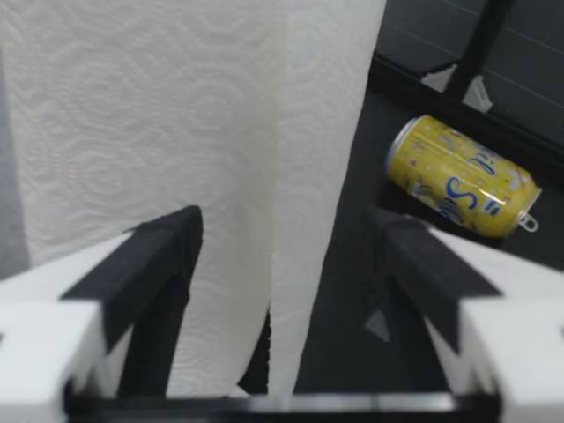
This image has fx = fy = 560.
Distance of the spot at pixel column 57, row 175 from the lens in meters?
0.214
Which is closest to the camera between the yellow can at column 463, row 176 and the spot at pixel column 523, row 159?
yellow can at column 463, row 176
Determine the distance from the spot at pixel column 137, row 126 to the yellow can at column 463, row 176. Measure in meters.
0.324
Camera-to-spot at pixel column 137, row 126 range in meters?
0.196
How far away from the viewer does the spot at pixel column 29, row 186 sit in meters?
0.221
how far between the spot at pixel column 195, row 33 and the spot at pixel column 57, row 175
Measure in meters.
0.082
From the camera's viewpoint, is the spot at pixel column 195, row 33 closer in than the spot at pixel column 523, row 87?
yes
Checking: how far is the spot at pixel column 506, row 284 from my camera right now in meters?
0.073
